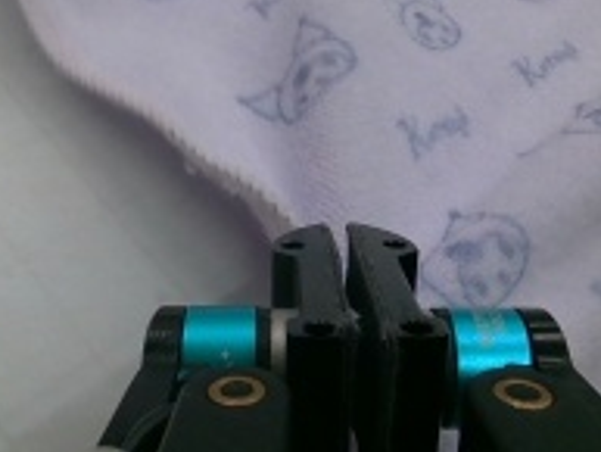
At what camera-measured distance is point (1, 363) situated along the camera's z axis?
11.3 centimetres

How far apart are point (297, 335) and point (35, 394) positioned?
59 mm

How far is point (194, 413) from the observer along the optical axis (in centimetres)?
6.6

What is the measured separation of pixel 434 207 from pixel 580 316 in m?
0.034

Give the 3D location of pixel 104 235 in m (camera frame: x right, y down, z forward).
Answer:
(-0.039, 0.002, 0.132)

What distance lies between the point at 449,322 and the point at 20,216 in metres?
0.087

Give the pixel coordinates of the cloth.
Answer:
(546,51)

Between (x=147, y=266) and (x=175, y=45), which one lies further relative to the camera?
(x=175, y=45)

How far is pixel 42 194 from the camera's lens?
0.134 m

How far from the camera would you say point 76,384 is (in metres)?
0.114

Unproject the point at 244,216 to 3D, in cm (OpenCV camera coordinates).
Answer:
(-1.1, -0.2, 13.4)

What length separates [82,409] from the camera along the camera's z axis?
0.112 m

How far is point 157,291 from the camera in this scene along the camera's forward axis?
0.128 metres

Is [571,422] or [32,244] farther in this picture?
[32,244]

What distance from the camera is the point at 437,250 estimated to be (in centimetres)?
12.6

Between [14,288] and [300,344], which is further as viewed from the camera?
[14,288]

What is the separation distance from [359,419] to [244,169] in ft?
0.170

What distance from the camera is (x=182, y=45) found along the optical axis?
0.155 meters
